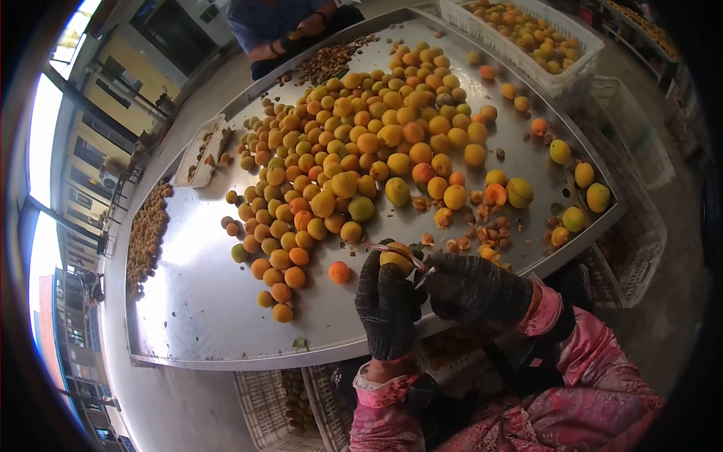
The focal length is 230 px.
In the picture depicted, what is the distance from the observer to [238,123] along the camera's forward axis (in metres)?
0.785

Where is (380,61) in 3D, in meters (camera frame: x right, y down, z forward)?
(0.045, -0.490, 0.620)

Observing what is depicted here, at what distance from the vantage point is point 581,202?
29.7cm

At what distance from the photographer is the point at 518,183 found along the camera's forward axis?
1.065 ft

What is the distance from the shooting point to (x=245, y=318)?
1.520ft

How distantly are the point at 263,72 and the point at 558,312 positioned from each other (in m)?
1.129

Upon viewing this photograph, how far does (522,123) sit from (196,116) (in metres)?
2.907

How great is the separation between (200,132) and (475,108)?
105.0 centimetres

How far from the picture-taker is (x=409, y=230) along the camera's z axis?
1.442 feet

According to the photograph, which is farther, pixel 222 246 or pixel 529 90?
pixel 222 246

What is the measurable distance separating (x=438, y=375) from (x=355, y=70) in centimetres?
93.3

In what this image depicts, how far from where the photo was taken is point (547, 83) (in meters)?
0.333

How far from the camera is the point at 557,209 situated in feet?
1.052

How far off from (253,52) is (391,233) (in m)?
0.929

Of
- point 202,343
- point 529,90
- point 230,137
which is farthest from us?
point 230,137

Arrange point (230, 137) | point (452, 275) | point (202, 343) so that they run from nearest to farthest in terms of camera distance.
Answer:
point (452, 275) → point (202, 343) → point (230, 137)

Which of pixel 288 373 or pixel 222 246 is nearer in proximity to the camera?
pixel 222 246

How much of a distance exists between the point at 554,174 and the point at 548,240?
13.9 centimetres

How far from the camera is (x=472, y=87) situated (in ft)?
1.544

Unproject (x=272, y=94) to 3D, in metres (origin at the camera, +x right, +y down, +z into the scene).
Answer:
(-0.367, -0.471, 0.760)

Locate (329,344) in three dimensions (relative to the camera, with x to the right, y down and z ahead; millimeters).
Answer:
(-69, 245, 384)

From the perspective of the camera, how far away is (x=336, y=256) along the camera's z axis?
0.468 metres

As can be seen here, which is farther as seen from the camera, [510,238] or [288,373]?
[288,373]
